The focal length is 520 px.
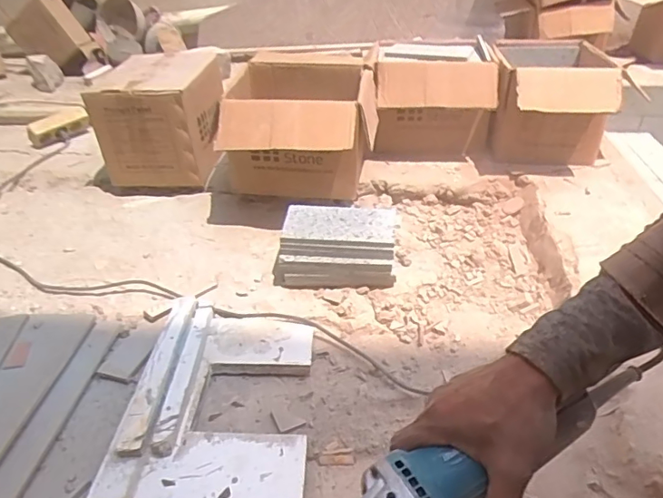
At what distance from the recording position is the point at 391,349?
0.83m

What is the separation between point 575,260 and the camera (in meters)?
0.89

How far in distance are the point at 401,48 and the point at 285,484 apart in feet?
3.46

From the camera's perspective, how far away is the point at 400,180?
119.7cm

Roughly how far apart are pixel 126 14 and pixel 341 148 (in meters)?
1.48

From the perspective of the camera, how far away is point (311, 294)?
3.057 feet

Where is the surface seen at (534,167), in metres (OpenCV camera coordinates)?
(0.468, -0.188, 1.186)

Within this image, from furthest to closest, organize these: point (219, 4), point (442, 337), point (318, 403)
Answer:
point (219, 4), point (442, 337), point (318, 403)

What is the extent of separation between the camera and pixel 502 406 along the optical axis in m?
0.36

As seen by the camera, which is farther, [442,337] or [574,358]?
[442,337]

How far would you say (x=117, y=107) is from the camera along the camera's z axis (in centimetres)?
104.7

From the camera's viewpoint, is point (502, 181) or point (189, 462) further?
point (502, 181)

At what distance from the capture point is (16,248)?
3.379ft

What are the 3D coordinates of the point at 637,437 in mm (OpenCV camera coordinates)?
(353, 218, 595)

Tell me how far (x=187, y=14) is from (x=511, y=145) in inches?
62.05

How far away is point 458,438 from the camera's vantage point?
1.224 feet

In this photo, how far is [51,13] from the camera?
1.77m

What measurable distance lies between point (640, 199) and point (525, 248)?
0.27 m

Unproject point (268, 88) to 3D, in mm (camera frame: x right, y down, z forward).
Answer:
(-137, -351, 1129)

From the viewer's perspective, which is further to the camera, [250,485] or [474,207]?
[474,207]

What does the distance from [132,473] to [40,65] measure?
1664 mm

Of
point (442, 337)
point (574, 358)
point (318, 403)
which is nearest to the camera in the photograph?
point (574, 358)

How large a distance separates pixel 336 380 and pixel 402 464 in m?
0.42
